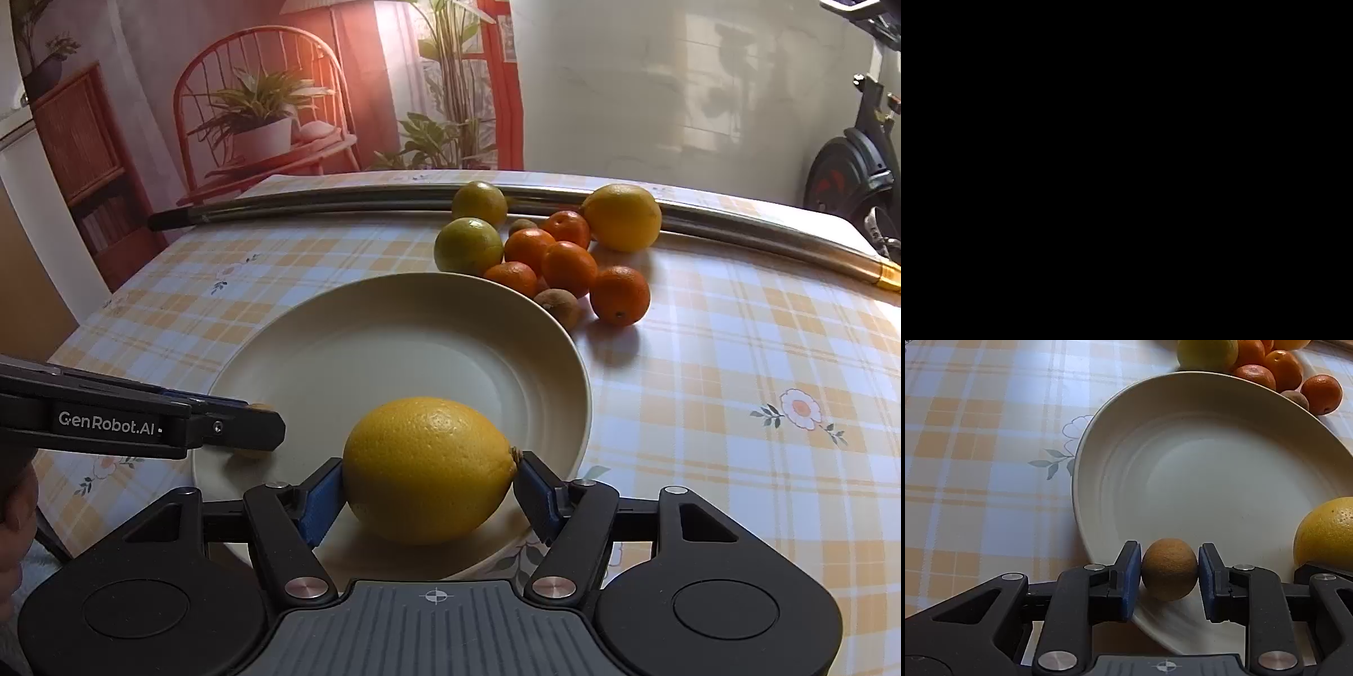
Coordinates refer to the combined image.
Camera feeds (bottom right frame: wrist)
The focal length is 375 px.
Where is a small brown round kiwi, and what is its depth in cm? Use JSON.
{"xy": [1169, 568], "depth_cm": 13.7}
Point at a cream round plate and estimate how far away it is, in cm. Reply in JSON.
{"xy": [1198, 445], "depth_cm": 24.1}
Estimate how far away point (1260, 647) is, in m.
0.065
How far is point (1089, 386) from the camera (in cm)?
25.2
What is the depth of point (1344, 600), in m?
0.085
